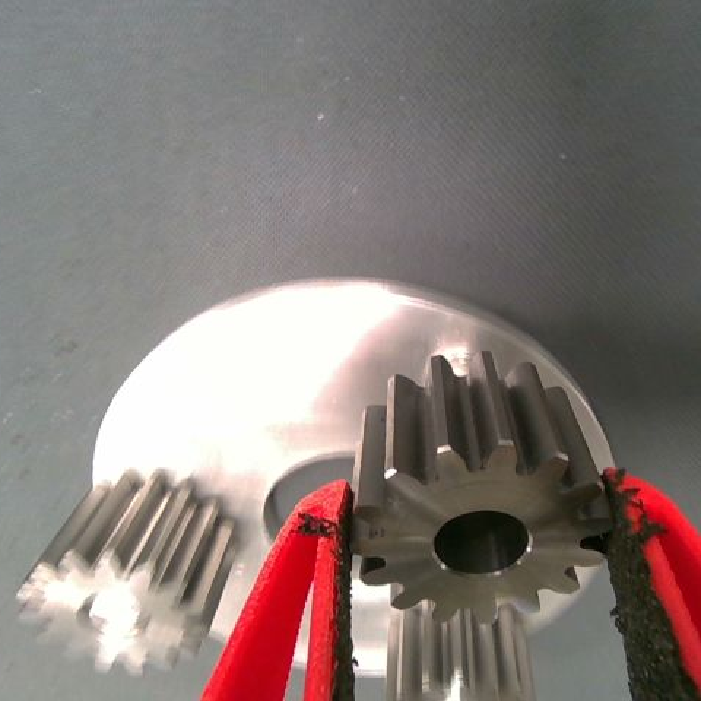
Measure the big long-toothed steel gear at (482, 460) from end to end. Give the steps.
Actual size ≈ 4.7 cm
Edges: (480, 619), (485, 352)
Apparent size = √((485 − 480)² + (619 − 352)²) = 267 px
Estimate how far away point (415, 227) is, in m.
0.12
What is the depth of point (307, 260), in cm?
11.9
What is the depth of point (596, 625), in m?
0.19
